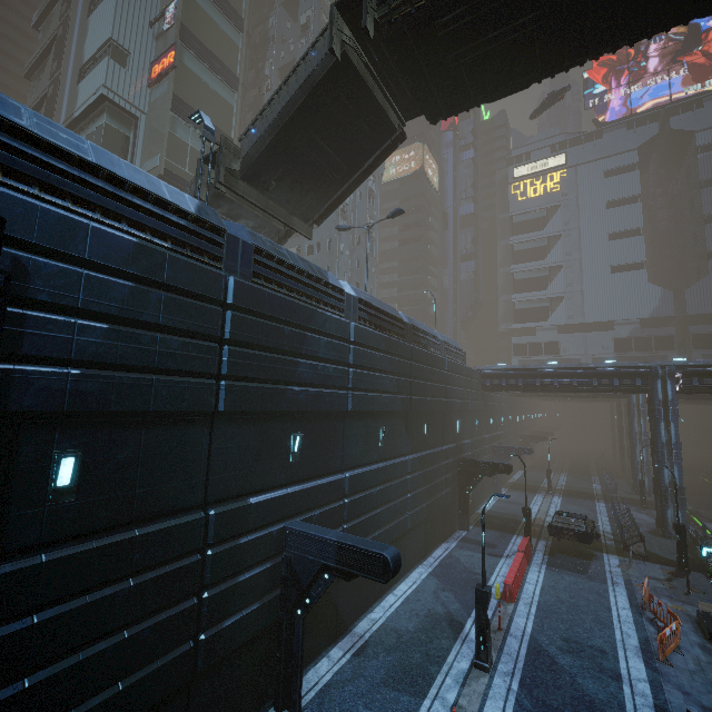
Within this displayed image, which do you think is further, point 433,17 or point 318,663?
point 318,663

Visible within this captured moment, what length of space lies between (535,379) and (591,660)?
68.4 feet

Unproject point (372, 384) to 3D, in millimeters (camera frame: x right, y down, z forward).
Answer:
(709, 1246, 15641)

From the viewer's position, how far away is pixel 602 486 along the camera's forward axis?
135ft

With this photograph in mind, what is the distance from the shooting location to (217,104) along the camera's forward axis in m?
29.8

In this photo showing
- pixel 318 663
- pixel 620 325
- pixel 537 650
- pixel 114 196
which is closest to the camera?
pixel 114 196

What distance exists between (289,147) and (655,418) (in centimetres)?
2981

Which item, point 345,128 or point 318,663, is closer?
point 318,663

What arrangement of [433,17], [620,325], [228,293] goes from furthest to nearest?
[620,325]
[433,17]
[228,293]

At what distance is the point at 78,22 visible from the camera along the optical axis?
1168 inches

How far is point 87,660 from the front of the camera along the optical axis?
21.1 ft

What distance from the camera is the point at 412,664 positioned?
12.0 metres

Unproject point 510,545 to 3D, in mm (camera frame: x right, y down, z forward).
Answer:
(9779, 12038, 22594)

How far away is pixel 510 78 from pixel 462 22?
2.84 meters

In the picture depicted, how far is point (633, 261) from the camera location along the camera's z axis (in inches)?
2387

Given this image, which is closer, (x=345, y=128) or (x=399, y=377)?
(x=345, y=128)

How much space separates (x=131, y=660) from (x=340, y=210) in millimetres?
39673

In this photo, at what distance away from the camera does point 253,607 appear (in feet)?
31.7

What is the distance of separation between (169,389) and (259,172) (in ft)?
34.2

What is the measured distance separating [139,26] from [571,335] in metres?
69.8

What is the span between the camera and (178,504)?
821 cm

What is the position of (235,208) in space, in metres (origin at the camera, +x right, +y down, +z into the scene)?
(-5.53, -6.75, 16.31)

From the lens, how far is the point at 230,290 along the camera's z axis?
948 cm
